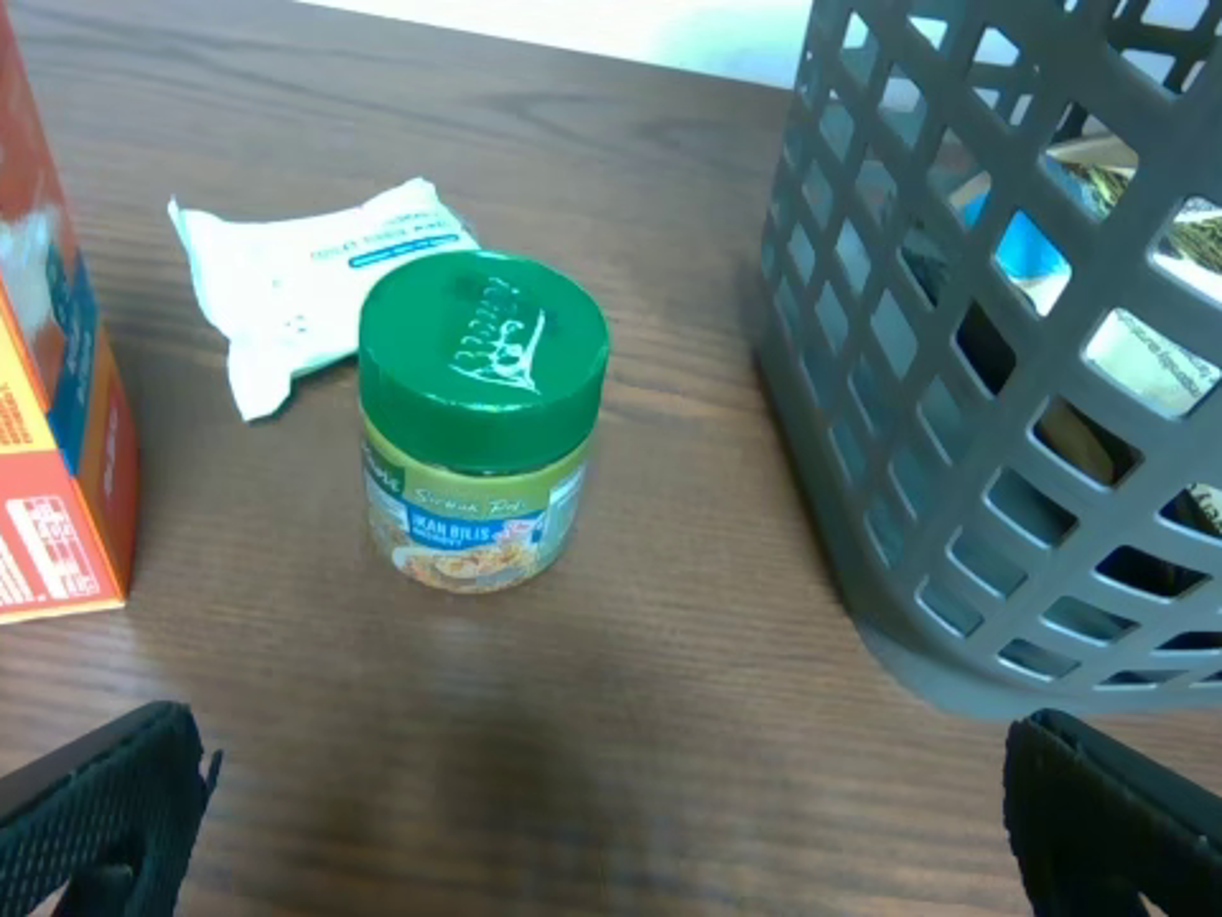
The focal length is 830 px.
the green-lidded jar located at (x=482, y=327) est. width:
0.060 meters.
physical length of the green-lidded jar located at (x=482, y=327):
0.099 meters.
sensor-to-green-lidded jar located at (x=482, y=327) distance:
0.215 meters.
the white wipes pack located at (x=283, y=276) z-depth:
0.288 meters.
